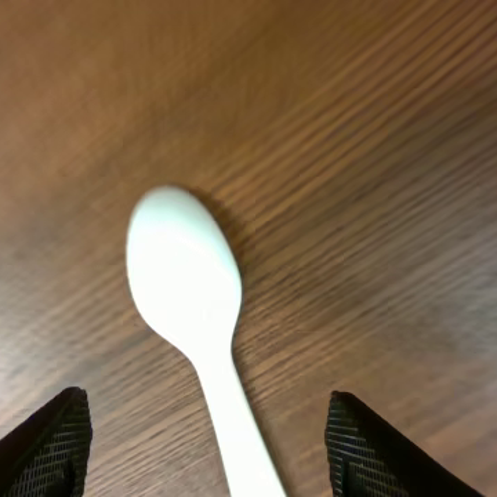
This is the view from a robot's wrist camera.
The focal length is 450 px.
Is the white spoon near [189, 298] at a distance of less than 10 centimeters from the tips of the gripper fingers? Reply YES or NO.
YES
